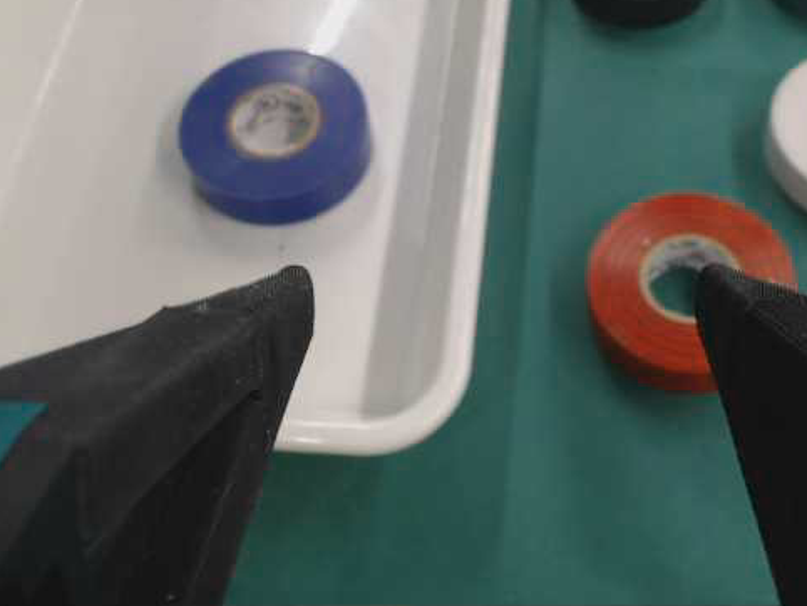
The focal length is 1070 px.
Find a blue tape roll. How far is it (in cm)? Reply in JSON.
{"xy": [275, 134], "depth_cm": 43.6}
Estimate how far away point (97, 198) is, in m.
0.430
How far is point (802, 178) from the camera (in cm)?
40.6
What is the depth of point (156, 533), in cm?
13.0
